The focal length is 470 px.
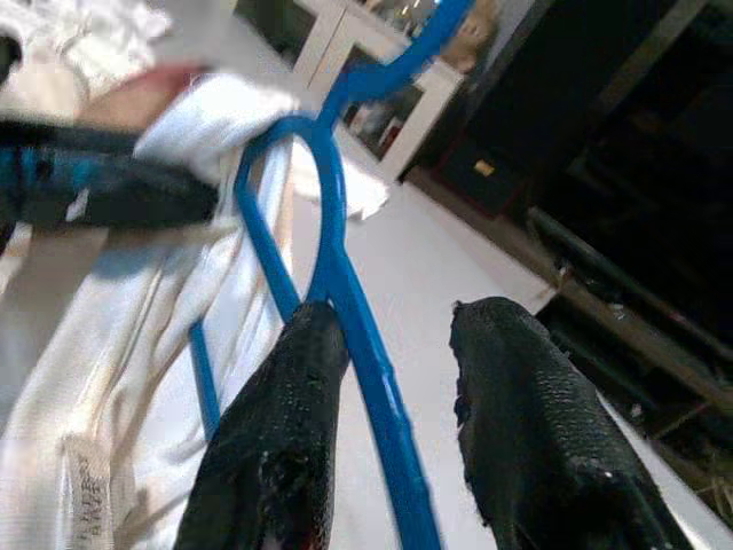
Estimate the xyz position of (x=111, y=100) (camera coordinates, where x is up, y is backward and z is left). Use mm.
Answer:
(72, -198, 107)

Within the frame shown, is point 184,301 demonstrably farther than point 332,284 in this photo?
Yes

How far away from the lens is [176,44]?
2.568 ft

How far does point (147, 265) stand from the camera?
16.8 centimetres

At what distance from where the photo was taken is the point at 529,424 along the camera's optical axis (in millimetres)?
63

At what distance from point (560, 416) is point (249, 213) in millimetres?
121

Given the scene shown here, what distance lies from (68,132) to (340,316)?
11.6cm

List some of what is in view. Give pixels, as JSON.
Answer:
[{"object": "hanger", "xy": [344, 276]}]

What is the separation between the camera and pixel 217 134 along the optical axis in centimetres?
14.9

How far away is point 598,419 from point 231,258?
131 millimetres

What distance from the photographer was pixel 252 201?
0.16m

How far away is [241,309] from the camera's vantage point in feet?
0.53

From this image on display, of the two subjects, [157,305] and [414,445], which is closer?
[414,445]

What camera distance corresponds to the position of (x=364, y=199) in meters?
0.68

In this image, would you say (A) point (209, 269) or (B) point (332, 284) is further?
(A) point (209, 269)

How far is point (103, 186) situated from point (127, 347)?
0.06 m

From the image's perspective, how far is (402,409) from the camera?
3.51 inches

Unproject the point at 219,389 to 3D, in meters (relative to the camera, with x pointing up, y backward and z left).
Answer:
(-0.042, -0.162, 0.050)
